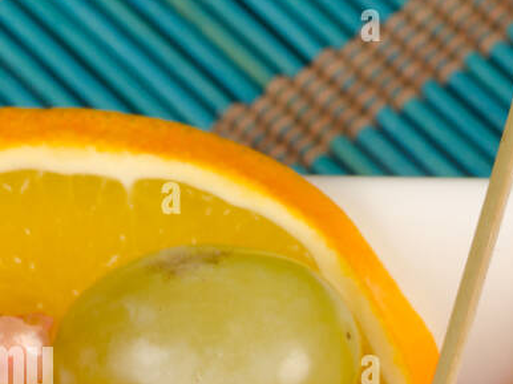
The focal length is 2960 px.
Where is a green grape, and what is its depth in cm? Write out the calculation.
Pixel: (209, 359)
Endpoints: (57, 343), (354, 370)
Apparent size = √((354 - 57)² + (370 - 343)²) = 298 px
Actual size ≈ 2.4 cm
Distance from the camera = focal length × actual size / apparent size = 2960 × 2.4 / 298 = 23.8 cm
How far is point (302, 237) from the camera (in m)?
0.254
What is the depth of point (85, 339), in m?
0.245
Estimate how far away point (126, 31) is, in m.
0.352
